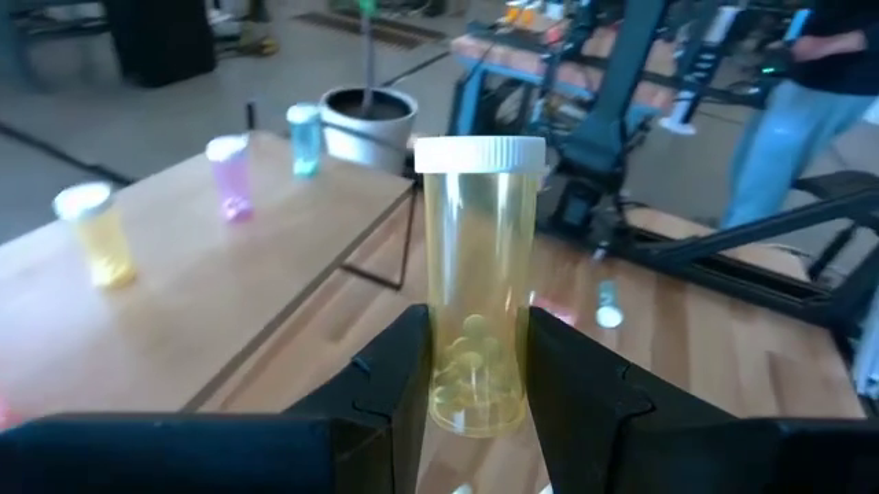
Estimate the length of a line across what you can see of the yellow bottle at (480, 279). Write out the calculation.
Real size ≈ 6.3 cm
Endpoints: (480, 136), (480, 437)
Apparent size = 437 - 136 = 301 px
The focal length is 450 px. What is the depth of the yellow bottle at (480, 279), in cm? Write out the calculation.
Distance = focal length * real size / apparent size = 450 * 6.3 / 301 = 9.4 cm
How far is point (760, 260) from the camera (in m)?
0.668
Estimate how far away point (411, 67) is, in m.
3.943
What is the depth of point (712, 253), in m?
0.589
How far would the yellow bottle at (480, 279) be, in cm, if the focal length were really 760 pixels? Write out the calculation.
Distance = focal length * real size / apparent size = 760 * 6.3 / 301 = 15.9 cm
